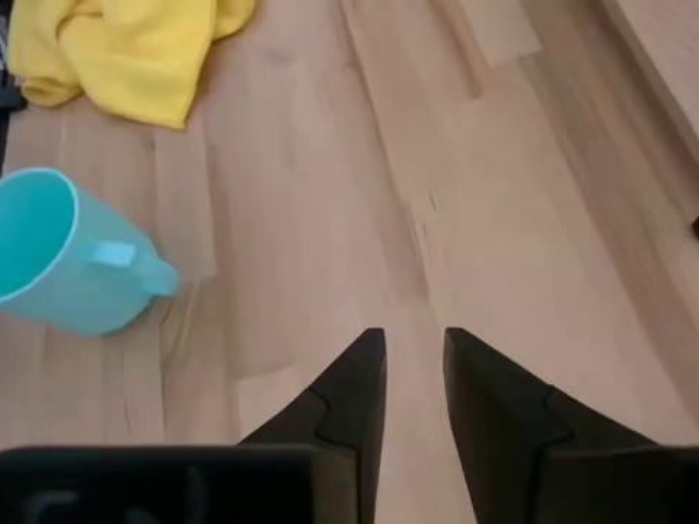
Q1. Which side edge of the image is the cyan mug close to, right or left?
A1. left

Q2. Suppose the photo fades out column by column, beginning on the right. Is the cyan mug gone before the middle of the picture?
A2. no

